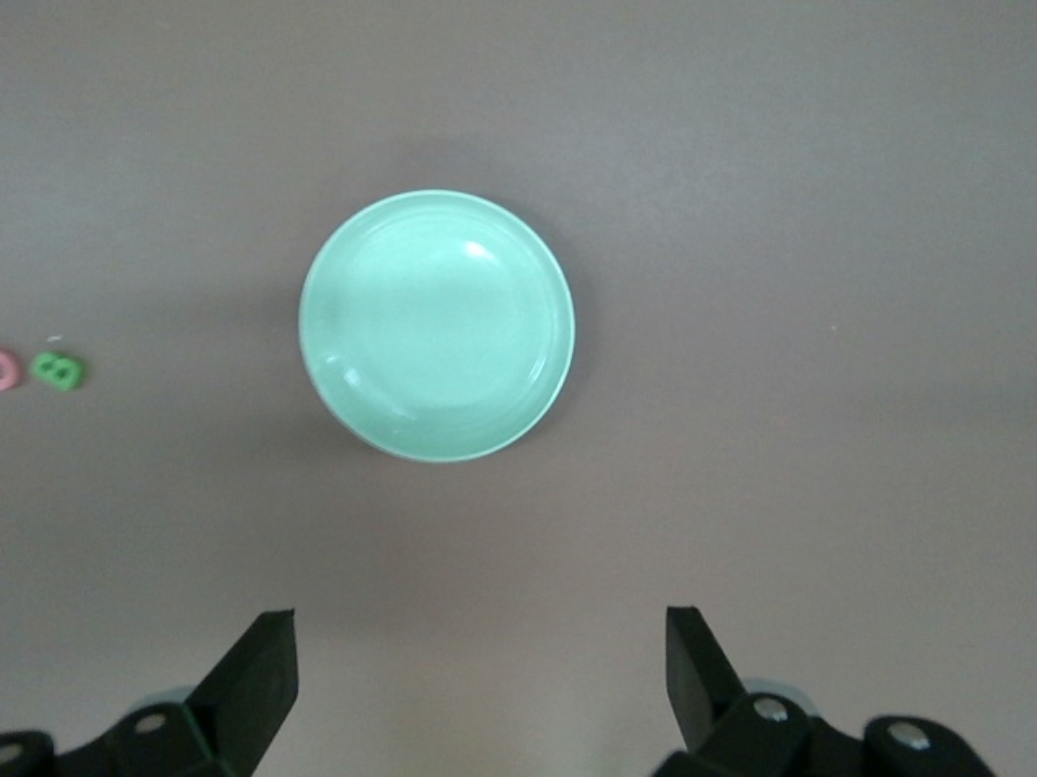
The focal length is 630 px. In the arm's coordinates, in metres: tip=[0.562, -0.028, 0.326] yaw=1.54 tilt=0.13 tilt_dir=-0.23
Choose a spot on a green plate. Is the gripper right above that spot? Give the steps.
Green plate: at (438, 324)
Spot straight below the gripper: (514, 367)
Error right in the picture ≈ -0.057 m
Error up in the picture ≈ 0.033 m
Picture right, in the arm's axes = (cos(yaw), sin(yaw)) = (cos(1.54), sin(1.54)) = (0.031, 1.000)
Picture up, in the arm's axes = (-sin(yaw), cos(yaw)) = (-1.000, 0.031)
Move = error right × picture right + error up × picture up = -0.057 × (0.031, 1.000) + 0.033 × (-1.000, 0.031) = (-0.035, -0.056) m
Goal = tip + move = (0.562, -0.028) + (-0.035, -0.056) = (0.527, -0.084) m
Length of the move = √((-0.035)² + (-0.056)²) = 0.066 m
Lined up (within 0.02 m)? 0.066 ≥ 0.02, so no
